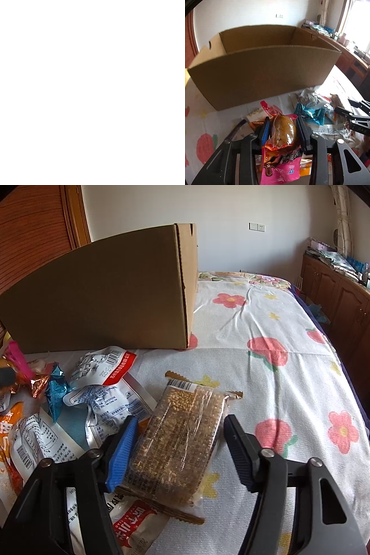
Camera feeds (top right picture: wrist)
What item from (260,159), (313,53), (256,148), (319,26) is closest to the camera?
(256,148)

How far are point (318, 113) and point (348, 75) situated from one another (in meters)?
1.196

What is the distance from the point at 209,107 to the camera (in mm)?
199

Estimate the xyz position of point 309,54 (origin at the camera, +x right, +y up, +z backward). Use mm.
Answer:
(62, 75, -152)

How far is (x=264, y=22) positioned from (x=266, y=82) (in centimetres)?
175.5

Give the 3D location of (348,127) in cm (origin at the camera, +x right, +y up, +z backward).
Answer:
(19.0, -9.4, -16.5)

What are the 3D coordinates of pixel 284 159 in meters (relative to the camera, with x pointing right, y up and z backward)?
(0.006, -0.068, -0.069)

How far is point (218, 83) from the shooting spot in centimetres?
13.0

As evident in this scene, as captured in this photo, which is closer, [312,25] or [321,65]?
[321,65]

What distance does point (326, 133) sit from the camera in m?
0.171

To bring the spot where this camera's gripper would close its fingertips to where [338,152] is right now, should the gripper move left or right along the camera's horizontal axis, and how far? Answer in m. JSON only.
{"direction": "right", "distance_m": 0.036}

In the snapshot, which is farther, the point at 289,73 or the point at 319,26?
the point at 319,26

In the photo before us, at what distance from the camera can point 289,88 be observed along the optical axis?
0.229 metres

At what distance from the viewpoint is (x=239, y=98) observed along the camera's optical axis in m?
0.189

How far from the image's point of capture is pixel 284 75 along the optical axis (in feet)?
0.592

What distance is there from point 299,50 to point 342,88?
27.9cm

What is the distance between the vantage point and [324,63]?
0.192 m

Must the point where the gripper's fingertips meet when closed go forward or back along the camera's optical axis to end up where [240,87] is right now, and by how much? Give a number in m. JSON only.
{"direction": "forward", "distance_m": 0.033}

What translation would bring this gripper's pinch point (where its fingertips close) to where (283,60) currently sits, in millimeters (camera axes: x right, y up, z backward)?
(-1, 96, -17)

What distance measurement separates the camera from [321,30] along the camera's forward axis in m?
1.143

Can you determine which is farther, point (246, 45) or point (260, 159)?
point (246, 45)

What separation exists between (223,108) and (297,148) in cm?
20.1

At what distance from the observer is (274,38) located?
0.314 metres

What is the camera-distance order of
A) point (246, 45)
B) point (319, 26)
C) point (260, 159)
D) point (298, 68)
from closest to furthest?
point (260, 159)
point (298, 68)
point (246, 45)
point (319, 26)

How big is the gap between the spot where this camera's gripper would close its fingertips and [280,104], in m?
0.092

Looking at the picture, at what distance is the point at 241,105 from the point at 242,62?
0.126 metres

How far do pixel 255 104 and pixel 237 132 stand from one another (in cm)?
8.4
